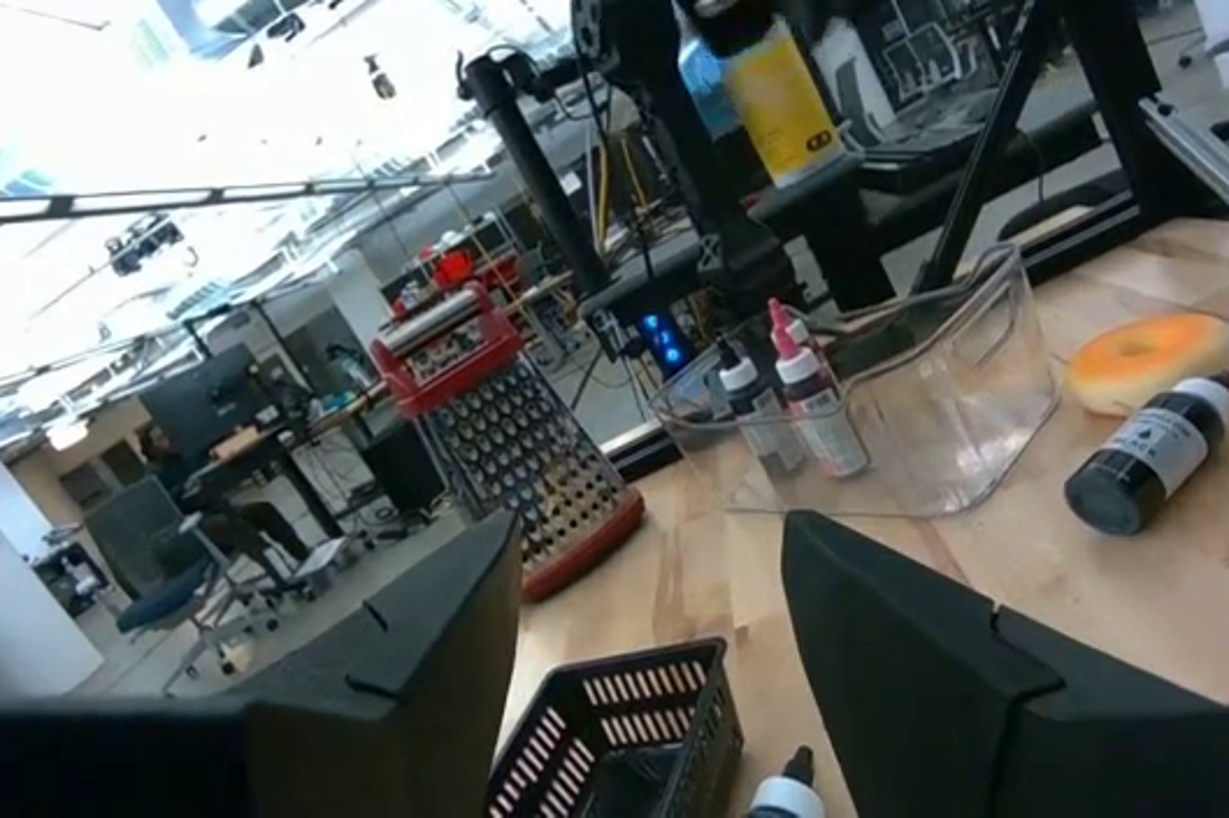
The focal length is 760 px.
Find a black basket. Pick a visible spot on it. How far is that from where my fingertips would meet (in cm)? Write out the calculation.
Where the fingertips would meet: at (656, 537), depth ≈ 11.0 cm
Black basket: at (623, 740), depth ≈ 39.8 cm
Forward = object depth - fingertip depth = 39.8 - 11.0 = 28.8 cm
Right of the fingertips ≈ 0.9 cm
Down from the fingertips ≈ 15.8 cm
Total distance = sqrt(forward^2 + right^2 + down^2) = sqrt(28.8^2 + 0.9^2 + 15.8^2) = 32.9 cm
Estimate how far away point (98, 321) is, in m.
4.662
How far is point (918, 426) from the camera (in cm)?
42.4
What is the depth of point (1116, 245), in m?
0.680
